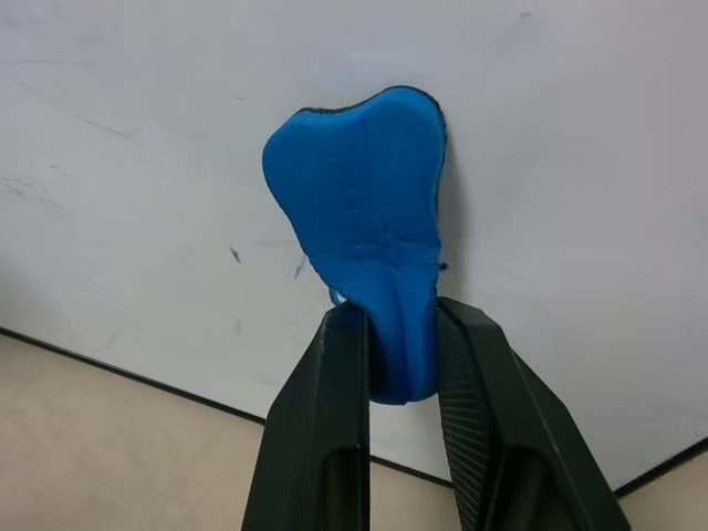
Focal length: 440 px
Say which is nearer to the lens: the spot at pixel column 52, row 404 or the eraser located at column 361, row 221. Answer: Pretty sure it's the eraser located at column 361, row 221.
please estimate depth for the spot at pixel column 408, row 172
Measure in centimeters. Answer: It's about 8.6 cm away.
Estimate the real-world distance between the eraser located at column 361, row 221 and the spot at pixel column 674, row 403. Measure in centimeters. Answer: I'd say 11.2 cm.
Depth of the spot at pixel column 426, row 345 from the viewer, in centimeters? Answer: Depth: 9.2 cm.
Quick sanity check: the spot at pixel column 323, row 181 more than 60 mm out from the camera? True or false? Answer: true
